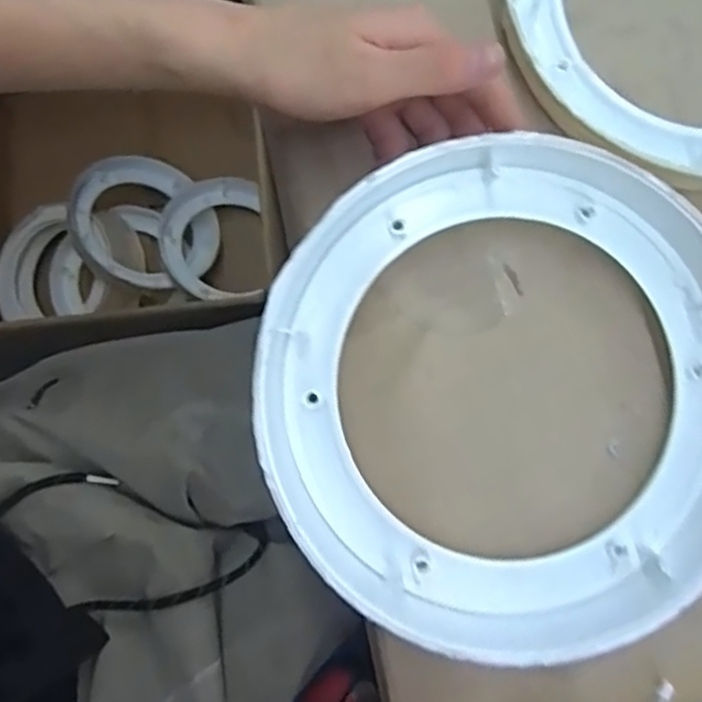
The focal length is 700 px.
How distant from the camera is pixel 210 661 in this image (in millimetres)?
413

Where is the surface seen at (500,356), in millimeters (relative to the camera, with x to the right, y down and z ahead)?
(74, 1, 342)

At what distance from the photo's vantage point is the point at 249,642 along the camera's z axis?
45.1cm

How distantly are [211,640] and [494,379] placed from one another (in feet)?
0.712

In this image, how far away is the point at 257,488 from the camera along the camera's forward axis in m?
0.433

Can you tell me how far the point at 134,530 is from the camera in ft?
1.384

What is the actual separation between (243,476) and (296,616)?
9.9 cm

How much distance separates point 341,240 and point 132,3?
5.27 inches

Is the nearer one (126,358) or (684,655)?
(684,655)

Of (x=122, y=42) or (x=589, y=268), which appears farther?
(x=589, y=268)

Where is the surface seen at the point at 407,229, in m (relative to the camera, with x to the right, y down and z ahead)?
(0.026, -0.057, 0.316)

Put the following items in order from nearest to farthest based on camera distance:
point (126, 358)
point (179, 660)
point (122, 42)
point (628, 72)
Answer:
point (122, 42), point (628, 72), point (179, 660), point (126, 358)

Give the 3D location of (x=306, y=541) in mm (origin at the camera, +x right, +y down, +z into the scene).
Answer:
(-17, 76, 302)

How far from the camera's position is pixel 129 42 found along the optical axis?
0.276m

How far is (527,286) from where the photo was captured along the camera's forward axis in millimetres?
338

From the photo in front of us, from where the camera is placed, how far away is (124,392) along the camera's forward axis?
1.433 feet

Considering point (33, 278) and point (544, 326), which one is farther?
point (33, 278)

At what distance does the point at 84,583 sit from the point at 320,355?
0.792 ft

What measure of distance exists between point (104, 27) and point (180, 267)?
797mm

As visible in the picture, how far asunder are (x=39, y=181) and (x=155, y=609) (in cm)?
107.3

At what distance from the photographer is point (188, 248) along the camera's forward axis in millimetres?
1066

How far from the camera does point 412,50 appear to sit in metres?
0.274

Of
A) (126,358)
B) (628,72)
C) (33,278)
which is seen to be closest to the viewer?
(628,72)
